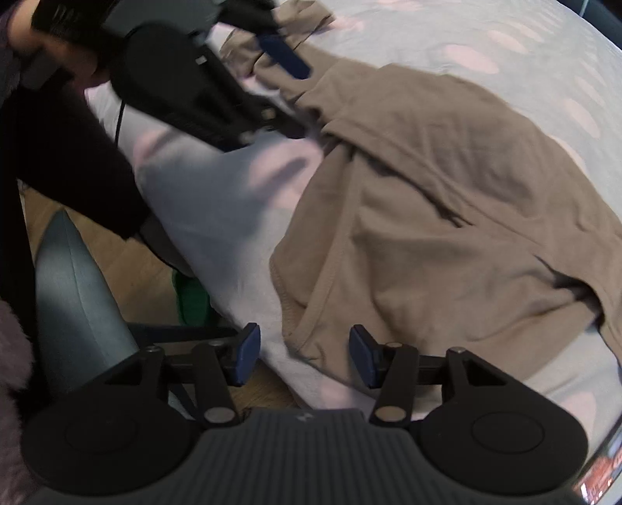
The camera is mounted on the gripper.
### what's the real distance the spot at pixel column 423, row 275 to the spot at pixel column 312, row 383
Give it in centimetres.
9.6 centimetres

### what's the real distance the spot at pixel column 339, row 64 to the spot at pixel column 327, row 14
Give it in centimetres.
12.6 centimetres

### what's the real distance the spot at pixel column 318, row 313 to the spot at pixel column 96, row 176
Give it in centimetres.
26.2 centimetres

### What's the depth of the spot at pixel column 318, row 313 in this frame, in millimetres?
175 millimetres

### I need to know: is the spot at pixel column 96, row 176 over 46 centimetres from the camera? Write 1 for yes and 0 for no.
0

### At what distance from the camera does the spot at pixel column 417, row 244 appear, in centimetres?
16.6 centimetres

